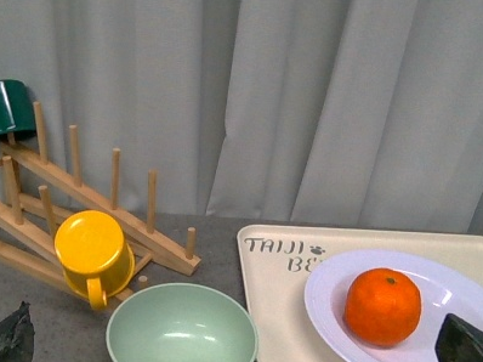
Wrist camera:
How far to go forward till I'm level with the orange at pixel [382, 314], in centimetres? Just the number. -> 29
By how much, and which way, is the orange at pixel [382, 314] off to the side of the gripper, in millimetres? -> right 183
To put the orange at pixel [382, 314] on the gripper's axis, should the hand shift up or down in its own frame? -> down
